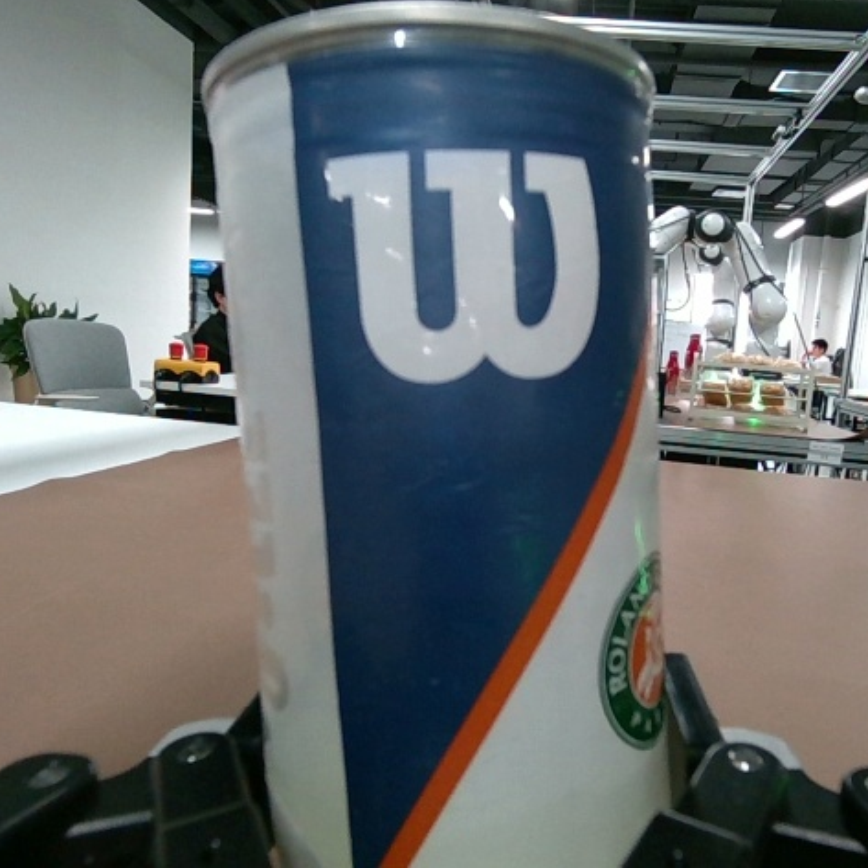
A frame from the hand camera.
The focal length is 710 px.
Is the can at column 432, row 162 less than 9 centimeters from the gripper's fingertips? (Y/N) N.
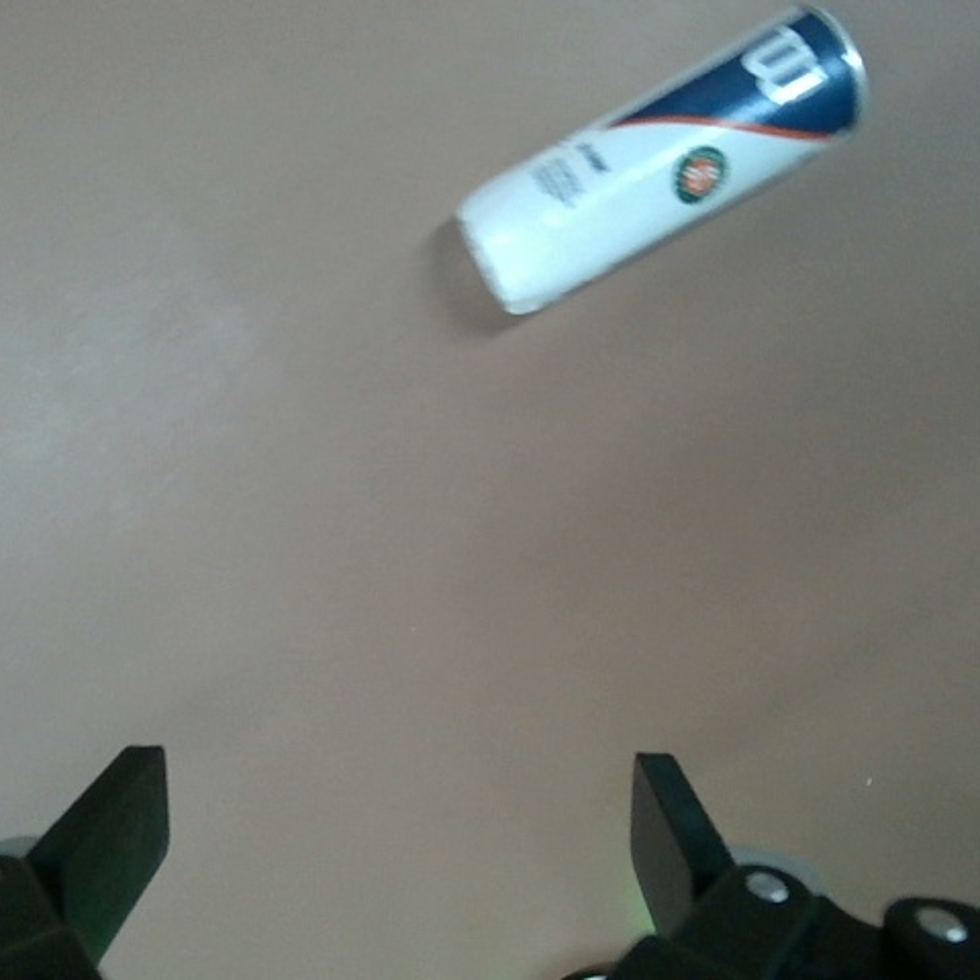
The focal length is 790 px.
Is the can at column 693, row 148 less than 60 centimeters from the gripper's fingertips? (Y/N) Y.
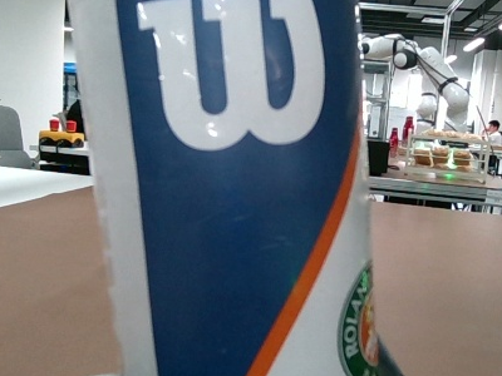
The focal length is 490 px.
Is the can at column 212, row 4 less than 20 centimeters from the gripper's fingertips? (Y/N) Y.
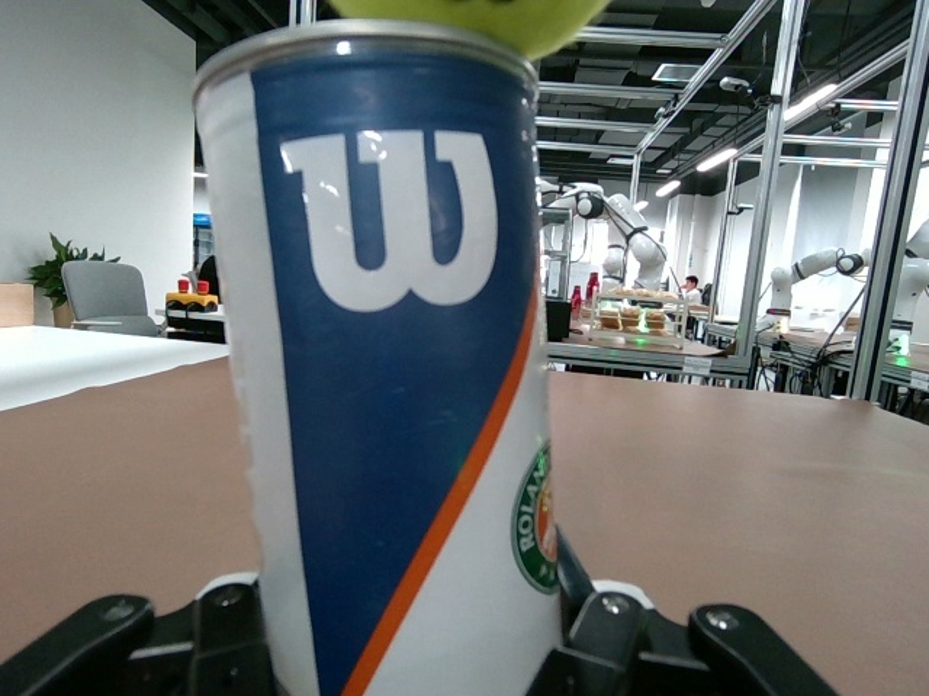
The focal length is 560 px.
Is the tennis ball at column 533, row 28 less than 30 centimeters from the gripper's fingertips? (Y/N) Y.
